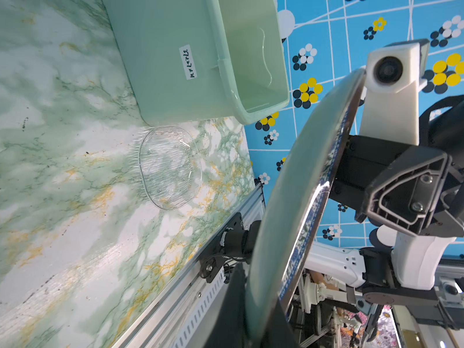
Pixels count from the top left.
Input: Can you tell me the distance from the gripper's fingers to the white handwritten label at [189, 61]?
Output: The gap is 25.2 cm.
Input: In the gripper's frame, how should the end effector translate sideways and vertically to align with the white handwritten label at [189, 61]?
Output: You'd move 7.7 cm to the left and 8.3 cm up.
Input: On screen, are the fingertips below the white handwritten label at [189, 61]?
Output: Yes.
